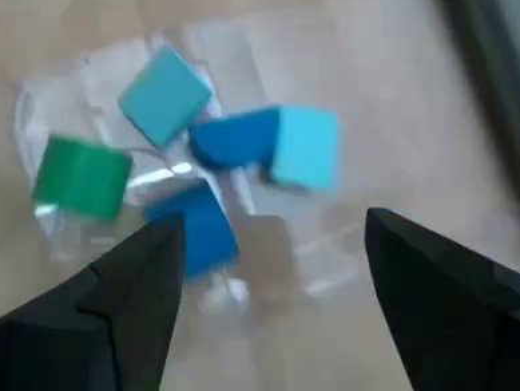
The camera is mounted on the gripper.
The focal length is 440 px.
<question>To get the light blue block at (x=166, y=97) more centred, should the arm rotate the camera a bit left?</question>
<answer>Yes</answer>
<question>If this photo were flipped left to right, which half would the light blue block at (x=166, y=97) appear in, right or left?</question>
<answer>Right</answer>
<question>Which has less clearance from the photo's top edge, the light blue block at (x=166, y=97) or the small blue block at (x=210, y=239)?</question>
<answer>The light blue block</answer>
